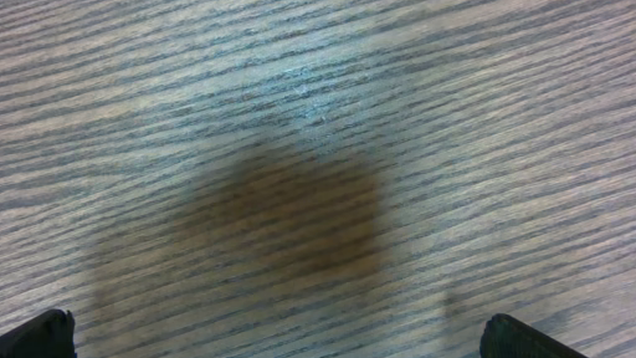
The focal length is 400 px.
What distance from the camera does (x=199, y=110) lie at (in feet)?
0.38

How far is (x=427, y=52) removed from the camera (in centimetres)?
12.1

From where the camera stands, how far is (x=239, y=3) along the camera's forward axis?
0.12m

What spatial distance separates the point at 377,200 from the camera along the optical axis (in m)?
0.12

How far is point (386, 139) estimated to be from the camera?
0.12 metres

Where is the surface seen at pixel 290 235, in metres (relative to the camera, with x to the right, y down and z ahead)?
(-0.008, 0.017, 0.119)

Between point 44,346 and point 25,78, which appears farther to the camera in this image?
point 25,78

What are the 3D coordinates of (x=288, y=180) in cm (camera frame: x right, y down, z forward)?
(-0.9, 0.1, 11.9)

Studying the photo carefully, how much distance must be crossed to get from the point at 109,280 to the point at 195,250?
0.091ft

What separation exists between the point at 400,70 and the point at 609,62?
2.41 inches

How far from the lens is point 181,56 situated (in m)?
0.12

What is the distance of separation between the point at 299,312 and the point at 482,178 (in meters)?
0.07

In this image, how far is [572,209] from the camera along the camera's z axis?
12.4 centimetres

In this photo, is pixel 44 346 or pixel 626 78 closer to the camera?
pixel 44 346

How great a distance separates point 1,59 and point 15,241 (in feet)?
0.18

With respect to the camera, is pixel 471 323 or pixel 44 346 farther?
pixel 471 323

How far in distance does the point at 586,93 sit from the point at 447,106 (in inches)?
1.62

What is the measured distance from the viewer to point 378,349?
12.1cm

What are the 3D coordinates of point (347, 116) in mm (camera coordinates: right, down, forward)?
(8, -18, 120)

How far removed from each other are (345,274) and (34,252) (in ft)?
0.31

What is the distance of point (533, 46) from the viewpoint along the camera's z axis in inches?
4.83
